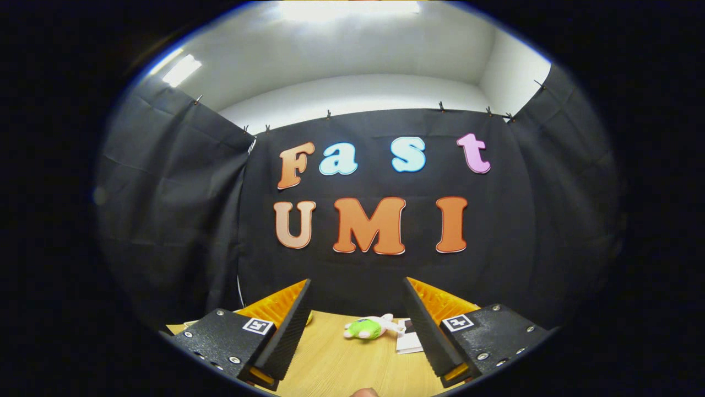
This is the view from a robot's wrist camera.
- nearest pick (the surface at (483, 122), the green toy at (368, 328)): The green toy at (368, 328)
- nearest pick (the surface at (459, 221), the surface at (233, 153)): The surface at (459, 221)
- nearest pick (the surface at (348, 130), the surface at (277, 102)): The surface at (348, 130)
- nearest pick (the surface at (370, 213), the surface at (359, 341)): The surface at (359, 341)
